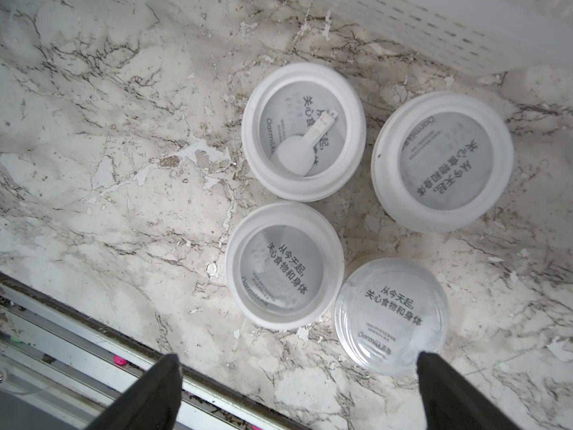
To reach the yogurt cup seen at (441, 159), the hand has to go right.
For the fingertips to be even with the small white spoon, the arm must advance 3.5 inches.
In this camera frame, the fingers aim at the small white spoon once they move up.
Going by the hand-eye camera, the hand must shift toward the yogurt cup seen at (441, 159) up.
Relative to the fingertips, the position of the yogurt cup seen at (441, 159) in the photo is higher.
